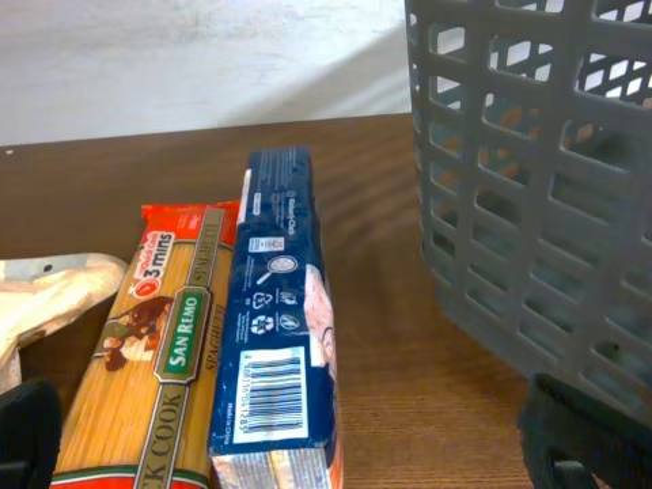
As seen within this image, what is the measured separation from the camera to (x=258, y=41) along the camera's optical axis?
0.544m

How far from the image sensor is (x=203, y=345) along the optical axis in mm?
274

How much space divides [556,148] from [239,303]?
161 mm

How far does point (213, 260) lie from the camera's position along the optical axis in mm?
336

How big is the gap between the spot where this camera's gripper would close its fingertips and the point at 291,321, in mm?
127

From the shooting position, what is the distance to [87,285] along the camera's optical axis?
0.319 meters

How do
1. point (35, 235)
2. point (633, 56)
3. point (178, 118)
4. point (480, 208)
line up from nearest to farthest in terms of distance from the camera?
1. point (633, 56)
2. point (480, 208)
3. point (35, 235)
4. point (178, 118)

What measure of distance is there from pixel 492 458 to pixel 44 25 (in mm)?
649

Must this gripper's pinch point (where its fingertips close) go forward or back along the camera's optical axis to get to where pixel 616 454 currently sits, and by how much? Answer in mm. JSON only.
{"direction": "back", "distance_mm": 24}

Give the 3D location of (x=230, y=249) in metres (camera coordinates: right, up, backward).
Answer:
(-0.077, -0.004, -0.350)

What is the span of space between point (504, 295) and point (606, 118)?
0.116 metres

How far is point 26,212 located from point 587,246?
0.522m

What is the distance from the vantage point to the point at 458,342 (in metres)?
0.299

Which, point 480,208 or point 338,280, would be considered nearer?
point 480,208

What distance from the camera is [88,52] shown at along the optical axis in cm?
54.5

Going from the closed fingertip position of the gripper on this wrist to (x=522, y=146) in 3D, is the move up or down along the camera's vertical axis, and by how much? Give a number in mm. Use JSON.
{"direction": "up", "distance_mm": 73}

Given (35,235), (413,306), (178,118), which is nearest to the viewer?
(413,306)

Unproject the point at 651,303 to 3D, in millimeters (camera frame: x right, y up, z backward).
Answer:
(119, -22, -166)

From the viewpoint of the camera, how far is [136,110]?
1.952 ft

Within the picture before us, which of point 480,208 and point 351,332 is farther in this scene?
point 351,332

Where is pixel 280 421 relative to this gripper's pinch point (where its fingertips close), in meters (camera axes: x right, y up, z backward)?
(-0.014, -0.040, -0.087)

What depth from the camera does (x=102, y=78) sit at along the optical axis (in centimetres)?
56.6

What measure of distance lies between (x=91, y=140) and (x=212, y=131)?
0.177 m

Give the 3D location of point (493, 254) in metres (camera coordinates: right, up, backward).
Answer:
(0.085, -0.005, -0.228)

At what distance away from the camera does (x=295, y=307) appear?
0.750 feet

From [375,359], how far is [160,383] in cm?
13.5

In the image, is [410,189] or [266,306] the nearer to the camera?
[266,306]
